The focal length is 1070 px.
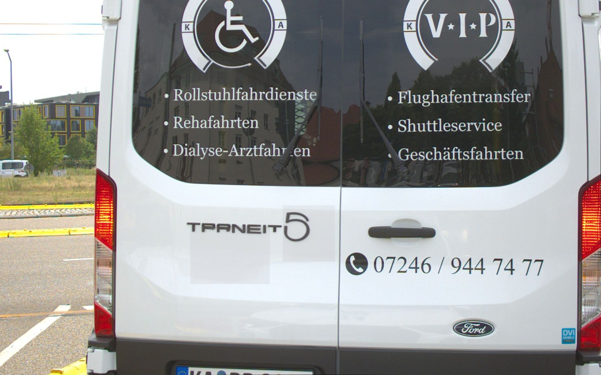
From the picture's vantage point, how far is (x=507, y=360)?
372cm

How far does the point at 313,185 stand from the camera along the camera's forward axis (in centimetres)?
381

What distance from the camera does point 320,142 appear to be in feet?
12.6

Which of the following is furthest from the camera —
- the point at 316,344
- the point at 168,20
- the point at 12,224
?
the point at 12,224

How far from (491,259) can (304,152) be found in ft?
2.49

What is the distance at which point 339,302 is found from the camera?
380 cm

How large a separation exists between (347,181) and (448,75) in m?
0.51

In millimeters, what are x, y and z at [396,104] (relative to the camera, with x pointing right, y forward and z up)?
(348, 3800, 278)

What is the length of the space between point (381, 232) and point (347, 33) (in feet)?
2.32

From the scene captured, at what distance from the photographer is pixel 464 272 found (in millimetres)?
3763

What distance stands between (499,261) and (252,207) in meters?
0.90

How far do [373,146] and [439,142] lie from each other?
0.23 meters

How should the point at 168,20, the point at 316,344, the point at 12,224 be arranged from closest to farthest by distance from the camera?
the point at 316,344 < the point at 168,20 < the point at 12,224

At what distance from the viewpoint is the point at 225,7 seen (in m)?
4.00

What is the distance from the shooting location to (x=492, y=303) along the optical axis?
377 centimetres

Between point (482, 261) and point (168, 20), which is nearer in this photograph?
point (482, 261)

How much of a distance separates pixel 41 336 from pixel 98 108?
210 inches

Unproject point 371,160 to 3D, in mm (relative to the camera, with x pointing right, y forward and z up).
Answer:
(261, 3825, 83)

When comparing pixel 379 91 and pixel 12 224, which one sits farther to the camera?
pixel 12 224

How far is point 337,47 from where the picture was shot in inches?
151

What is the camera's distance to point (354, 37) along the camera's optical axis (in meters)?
3.83

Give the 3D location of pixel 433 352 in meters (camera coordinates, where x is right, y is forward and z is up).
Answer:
(0.47, 3.76, -0.59)
